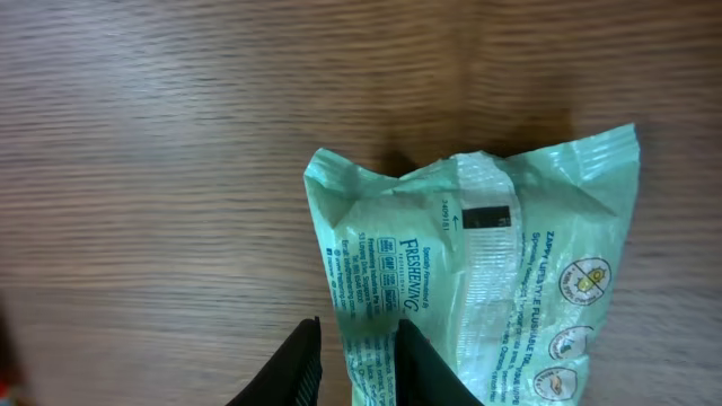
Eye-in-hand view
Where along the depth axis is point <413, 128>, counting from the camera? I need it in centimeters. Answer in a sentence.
Measured from the camera, point <413, 128> is 10.7cm away.
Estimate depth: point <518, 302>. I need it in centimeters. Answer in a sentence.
In this image, the depth of point <518, 302> is roughly 9.1cm.
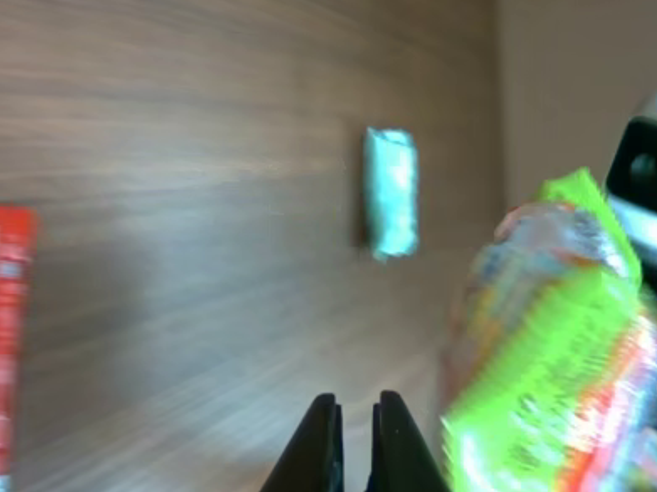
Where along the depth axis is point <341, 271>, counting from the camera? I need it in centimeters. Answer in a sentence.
Measured from the camera, point <341, 271> is 50.2cm away.
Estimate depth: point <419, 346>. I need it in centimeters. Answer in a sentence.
In this image, the depth of point <419, 346> is roughly 63.1cm.
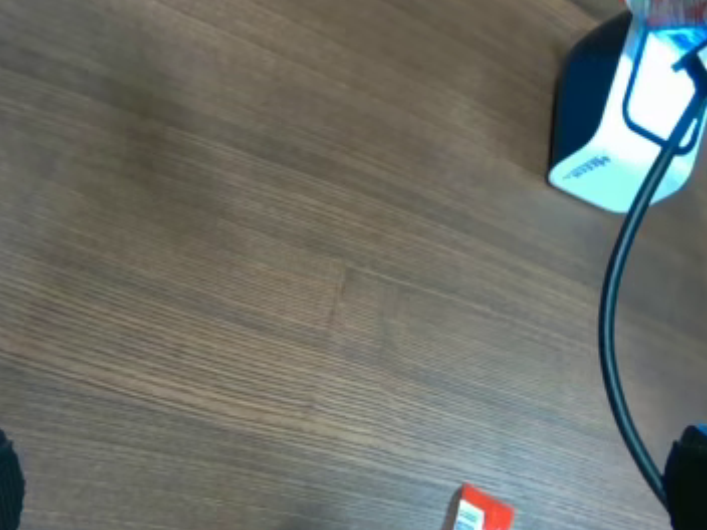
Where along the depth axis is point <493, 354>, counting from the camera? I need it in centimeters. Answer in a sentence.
Measured from the camera, point <493, 354> is 41.2cm away.
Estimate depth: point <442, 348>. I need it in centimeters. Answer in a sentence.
In this image, the depth of point <442, 348> is roughly 39.5cm.
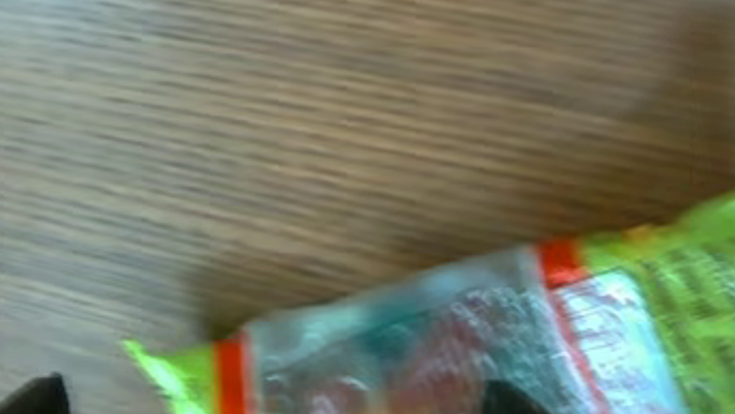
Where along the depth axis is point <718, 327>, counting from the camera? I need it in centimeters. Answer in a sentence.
Measured from the camera, point <718, 327> is 13.5cm away.
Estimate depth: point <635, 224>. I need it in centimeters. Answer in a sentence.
In this image, the depth of point <635, 224> is roughly 15.3cm.
